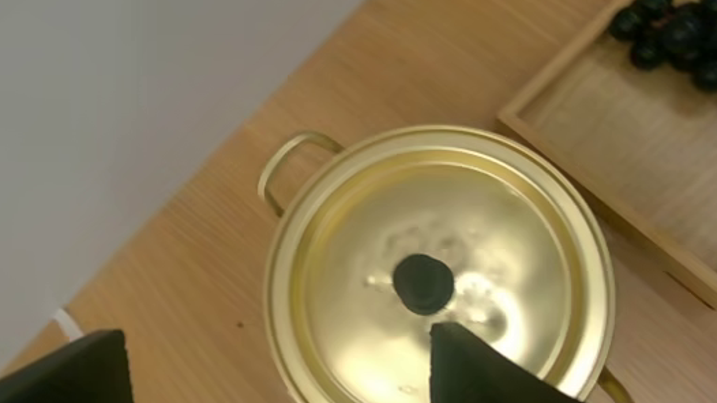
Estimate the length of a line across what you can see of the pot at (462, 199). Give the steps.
Actual size: about 17.0 cm
Edges: (266, 320), (610, 260)
Size in the image = sqrt((610 - 266)^2 + (320 - 260)^2) = 349 px
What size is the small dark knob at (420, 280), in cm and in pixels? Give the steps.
Actual size: about 2.9 cm
Edges: (401, 261), (445, 305)
Size in the image = sqrt((445 - 401)^2 + (305 - 261)^2) = 62 px
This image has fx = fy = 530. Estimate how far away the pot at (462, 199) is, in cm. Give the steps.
Depth = focal length * actual size / size in the image = 530 * 17.0 / 349 = 25.8 cm
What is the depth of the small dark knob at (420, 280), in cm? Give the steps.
Depth = focal length * actual size / size in the image = 530 * 2.9 / 62 = 24.8 cm
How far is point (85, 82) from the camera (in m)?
0.289
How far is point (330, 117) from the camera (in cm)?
38.3
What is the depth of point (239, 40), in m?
0.344
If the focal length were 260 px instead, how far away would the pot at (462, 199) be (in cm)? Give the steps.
Depth = focal length * actual size / size in the image = 260 * 17.0 / 349 = 12.7 cm
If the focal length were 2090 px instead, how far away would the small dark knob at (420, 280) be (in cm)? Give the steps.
Depth = focal length * actual size / size in the image = 2090 * 2.9 / 62 = 97.8 cm
